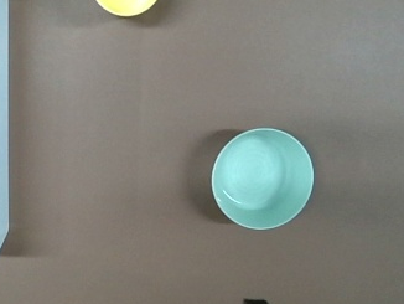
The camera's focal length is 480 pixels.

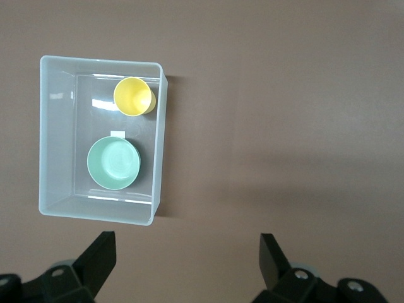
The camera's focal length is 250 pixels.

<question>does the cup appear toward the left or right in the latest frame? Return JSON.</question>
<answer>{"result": "left"}</answer>
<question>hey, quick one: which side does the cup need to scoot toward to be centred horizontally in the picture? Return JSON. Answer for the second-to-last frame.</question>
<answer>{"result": "left"}</answer>
